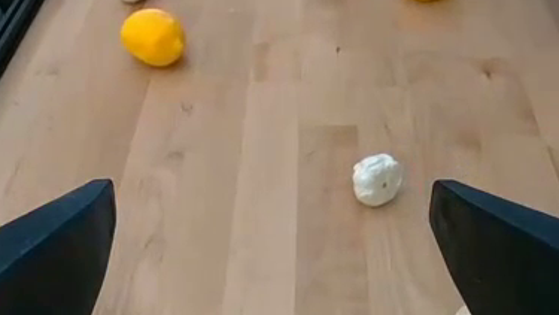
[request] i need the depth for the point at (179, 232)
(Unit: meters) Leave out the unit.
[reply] 0.352
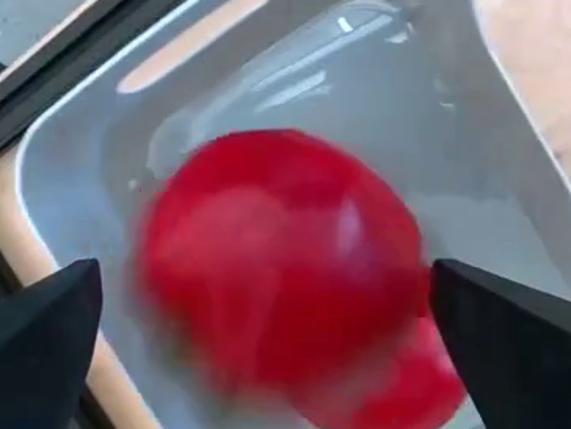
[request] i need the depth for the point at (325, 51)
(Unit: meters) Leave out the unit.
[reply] 0.197
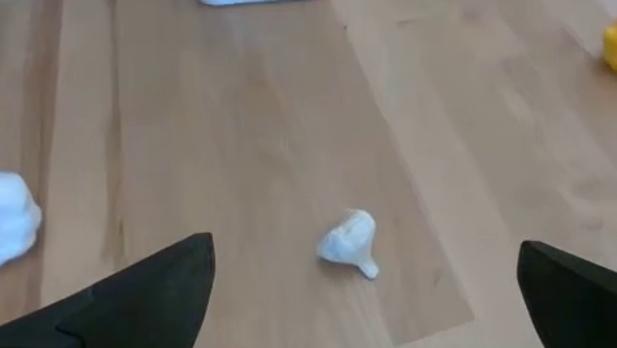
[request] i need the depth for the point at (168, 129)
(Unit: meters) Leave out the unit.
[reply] 0.316
